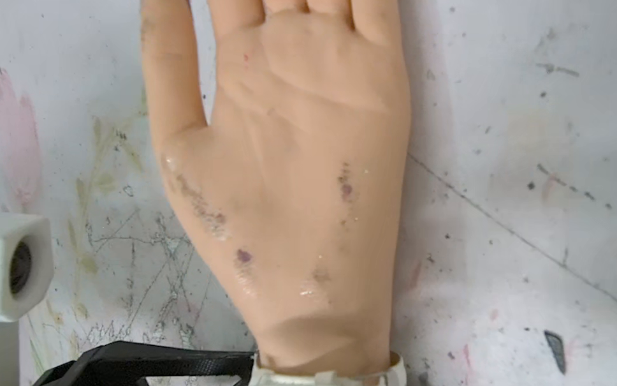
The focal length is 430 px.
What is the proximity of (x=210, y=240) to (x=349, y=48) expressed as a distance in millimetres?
70

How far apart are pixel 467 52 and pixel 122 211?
24.2 cm

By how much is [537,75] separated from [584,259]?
49 millimetres

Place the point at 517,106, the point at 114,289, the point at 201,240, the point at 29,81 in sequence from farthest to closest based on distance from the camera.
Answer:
the point at 29,81
the point at 114,289
the point at 201,240
the point at 517,106

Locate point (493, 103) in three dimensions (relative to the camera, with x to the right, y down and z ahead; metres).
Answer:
(0.054, -0.024, 0.121)

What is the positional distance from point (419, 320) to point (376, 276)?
0.032 metres

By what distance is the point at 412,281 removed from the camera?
14.9 cm

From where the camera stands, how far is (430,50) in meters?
0.132

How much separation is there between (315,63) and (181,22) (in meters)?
0.051

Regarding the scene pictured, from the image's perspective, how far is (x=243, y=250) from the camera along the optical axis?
5.33 inches

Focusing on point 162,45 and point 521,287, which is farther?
point 162,45

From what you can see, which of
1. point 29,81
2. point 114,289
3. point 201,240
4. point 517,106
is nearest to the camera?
point 517,106

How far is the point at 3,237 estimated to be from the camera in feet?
0.506

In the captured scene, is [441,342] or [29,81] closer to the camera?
[441,342]

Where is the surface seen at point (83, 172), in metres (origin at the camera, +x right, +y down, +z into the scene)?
(-0.155, -0.012, 0.323)

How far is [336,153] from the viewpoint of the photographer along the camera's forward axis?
128 mm

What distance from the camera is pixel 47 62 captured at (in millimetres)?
332

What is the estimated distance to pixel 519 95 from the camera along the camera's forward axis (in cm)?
11.6

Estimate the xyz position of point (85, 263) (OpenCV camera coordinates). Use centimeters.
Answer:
(-16.9, 5.2, 35.0)

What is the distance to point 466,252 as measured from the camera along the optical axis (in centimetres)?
13.3

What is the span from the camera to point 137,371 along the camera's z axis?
0.206 metres

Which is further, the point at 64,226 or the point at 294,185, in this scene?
the point at 64,226

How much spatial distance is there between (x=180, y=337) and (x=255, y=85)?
0.180m
